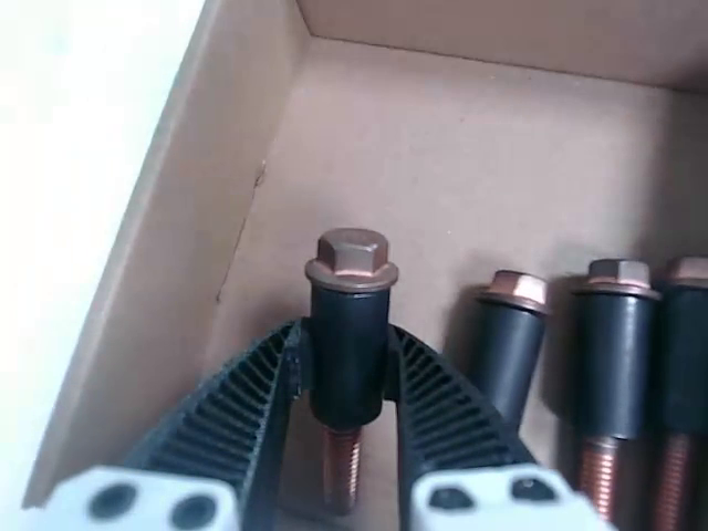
Q1. Which sits further from the lens, the spot at pixel (352, 249) or the spot at pixel (480, 502)?
A1. the spot at pixel (352, 249)

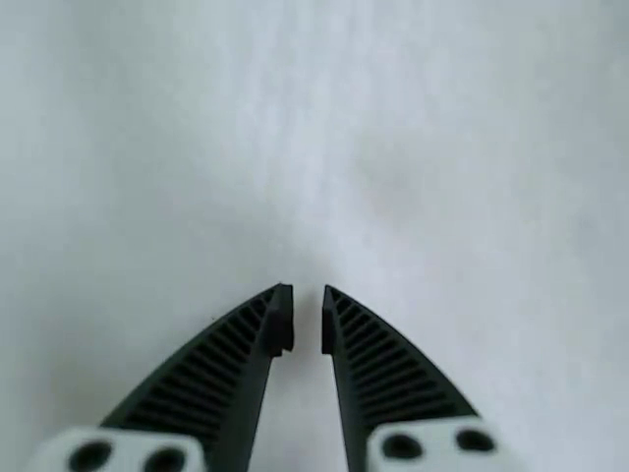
Q2. Which sits further from the lens, the spot at pixel (131, 184) or the spot at pixel (615, 79)?
A2. the spot at pixel (131, 184)

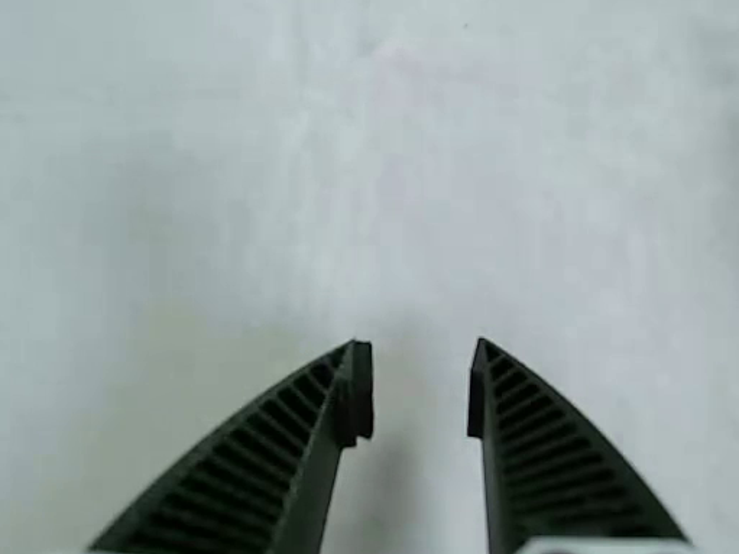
Q3. Which sits further from the lens, the spot at pixel (97, 368) or the spot at pixel (571, 266)?
A3. the spot at pixel (97, 368)

